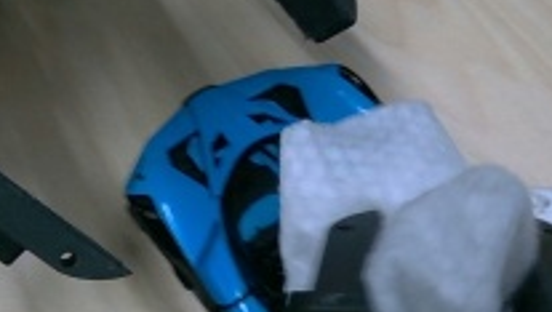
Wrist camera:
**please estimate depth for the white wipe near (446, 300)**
7.1 centimeters

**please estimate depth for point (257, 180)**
14.2 centimeters

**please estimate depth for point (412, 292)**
7.2 centimeters

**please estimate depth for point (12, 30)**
21.7 centimeters

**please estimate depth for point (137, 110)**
19.0 centimeters

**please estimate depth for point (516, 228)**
7.3 centimeters

